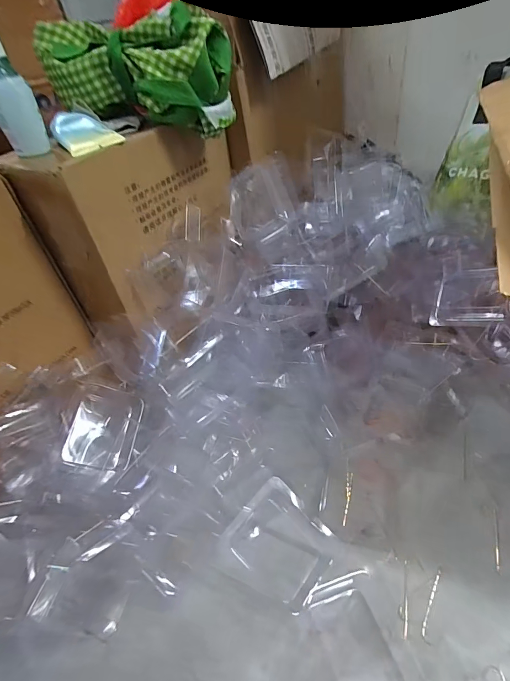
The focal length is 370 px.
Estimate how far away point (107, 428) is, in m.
0.358
